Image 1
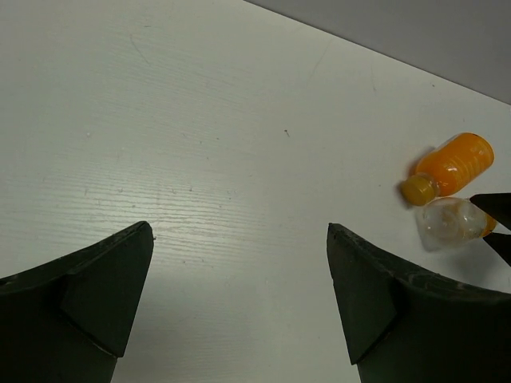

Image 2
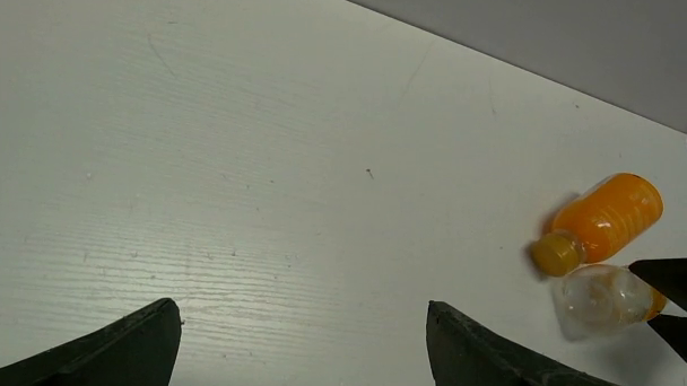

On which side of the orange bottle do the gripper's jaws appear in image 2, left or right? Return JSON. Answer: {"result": "left"}
